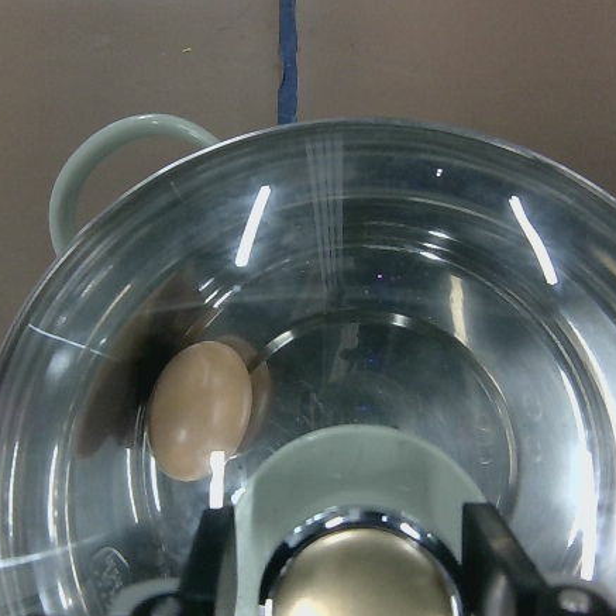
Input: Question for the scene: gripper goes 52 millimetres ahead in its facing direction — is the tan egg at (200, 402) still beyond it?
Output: Yes
